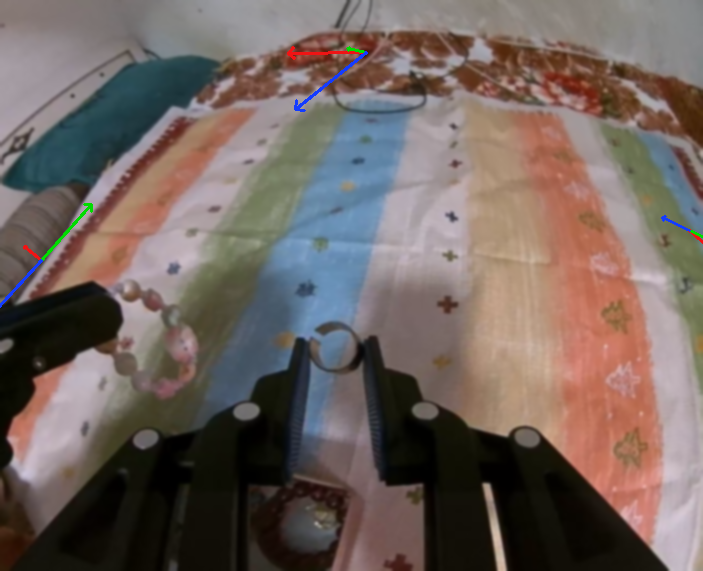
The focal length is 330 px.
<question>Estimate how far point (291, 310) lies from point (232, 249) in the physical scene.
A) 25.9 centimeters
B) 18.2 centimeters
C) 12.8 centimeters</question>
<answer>C</answer>
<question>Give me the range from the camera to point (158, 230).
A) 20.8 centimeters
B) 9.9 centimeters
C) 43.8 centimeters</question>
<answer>C</answer>
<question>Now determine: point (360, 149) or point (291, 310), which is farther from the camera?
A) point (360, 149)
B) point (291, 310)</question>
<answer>A</answer>
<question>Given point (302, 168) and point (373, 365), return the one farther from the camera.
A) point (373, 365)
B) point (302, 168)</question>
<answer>B</answer>
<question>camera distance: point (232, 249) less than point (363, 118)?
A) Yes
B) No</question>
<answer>A</answer>
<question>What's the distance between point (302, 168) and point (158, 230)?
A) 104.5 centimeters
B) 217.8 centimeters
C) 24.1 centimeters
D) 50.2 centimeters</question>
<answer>C</answer>
